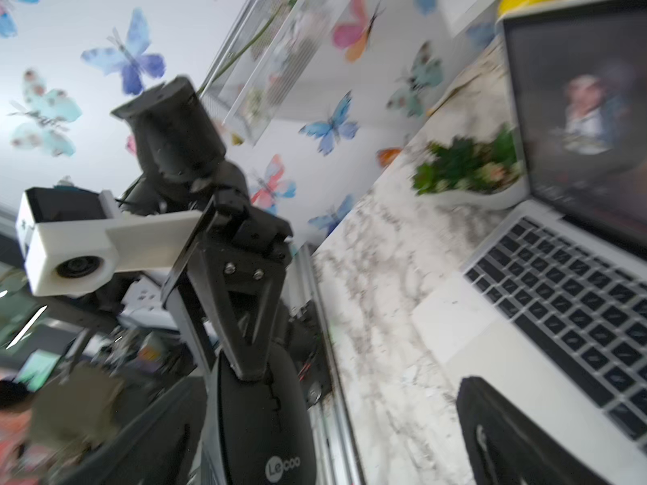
The spot at (462, 89) lies at roughly 54.7cm from the camera.
The real-world distance between the spot at (514, 45) and the spot at (582, 18) is approximately 6.1cm.
From the viewpoint, the spot at (514, 45) is farther than the spot at (167, 103) by approximately 4.3cm.
The camera sees the spot at (582, 18) at a depth of 18.0cm.
The estimated depth of the spot at (218, 193) from the camera is 17.5cm.
In this image, the depth of the spot at (393, 229) is roughly 52.2cm.
